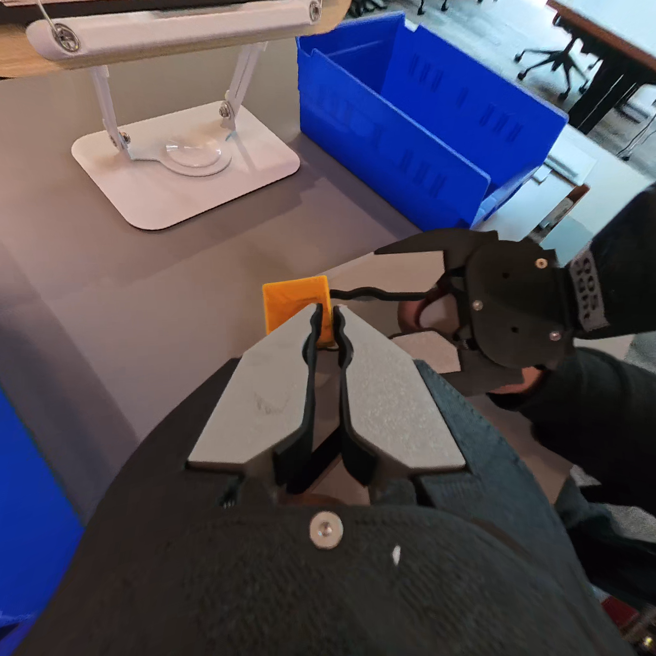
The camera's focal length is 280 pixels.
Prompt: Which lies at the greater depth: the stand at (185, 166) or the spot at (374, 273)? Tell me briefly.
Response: Looks like the stand at (185, 166).

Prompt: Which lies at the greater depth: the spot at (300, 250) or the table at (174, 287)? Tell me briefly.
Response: Looks like the spot at (300, 250).

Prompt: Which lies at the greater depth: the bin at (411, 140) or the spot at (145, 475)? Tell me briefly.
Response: Looks like the bin at (411, 140).

